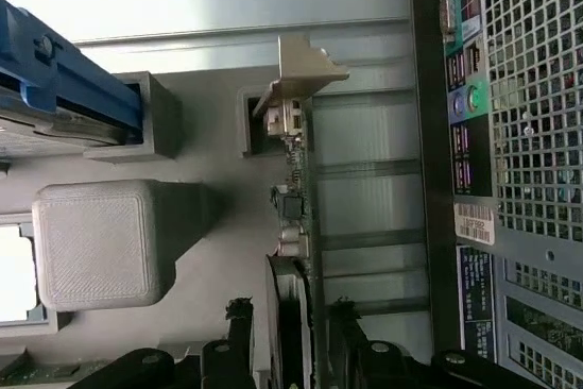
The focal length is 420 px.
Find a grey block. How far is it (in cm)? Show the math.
Location: (110, 238)
Endpoints: (119, 180), (128, 306)
Apparent size = √((128 - 119)² + (306 - 180)²) = 126 px
Actual size ≈ 2.8 cm
Distance from the camera = focal length · actual size / apparent size = 420 · 2.8 / 126 = 9.3 cm
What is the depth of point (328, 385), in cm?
23.7
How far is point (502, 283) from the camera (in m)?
0.215
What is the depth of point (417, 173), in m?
0.234
